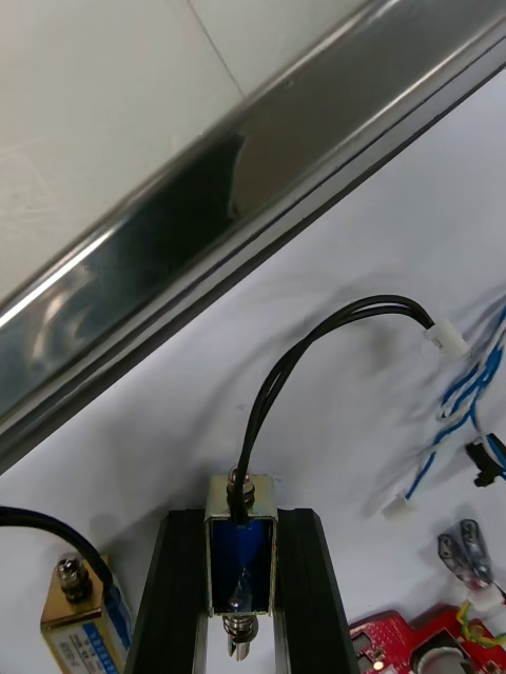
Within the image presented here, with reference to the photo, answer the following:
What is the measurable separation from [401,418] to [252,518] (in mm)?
47

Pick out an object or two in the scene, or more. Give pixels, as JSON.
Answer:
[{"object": "black cable", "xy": [303, 347]}]

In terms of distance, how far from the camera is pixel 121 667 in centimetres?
9.7

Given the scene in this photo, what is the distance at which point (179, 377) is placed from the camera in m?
0.09

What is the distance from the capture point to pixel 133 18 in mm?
72

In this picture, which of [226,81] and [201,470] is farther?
[201,470]

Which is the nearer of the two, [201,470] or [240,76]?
[240,76]

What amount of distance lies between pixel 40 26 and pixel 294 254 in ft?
0.20

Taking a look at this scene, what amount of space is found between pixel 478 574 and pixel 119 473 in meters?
0.11

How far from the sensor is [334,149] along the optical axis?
54mm

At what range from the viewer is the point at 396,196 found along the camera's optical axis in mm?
88

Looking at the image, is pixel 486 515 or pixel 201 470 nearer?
pixel 201 470

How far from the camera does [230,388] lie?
96mm

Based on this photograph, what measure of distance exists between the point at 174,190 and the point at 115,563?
99 mm

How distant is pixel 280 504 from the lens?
0.360ft

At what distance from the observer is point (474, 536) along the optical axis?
0.404 ft

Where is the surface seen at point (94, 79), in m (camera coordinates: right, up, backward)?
(-0.027, 0.045, -0.074)

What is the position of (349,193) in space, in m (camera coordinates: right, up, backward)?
(0.022, 0.028, -0.087)
